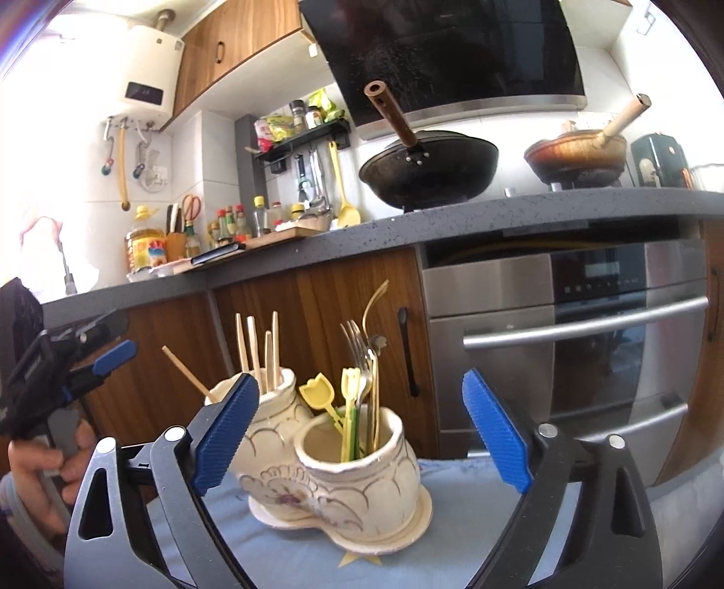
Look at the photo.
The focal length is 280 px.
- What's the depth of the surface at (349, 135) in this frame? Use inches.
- 37.8in
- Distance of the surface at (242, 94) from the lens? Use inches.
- 33.5in
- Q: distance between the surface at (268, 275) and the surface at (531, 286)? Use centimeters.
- 46.1cm
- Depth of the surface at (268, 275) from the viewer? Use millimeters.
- 517mm
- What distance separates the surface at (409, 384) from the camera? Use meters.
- 0.454m
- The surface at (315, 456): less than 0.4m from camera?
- Yes
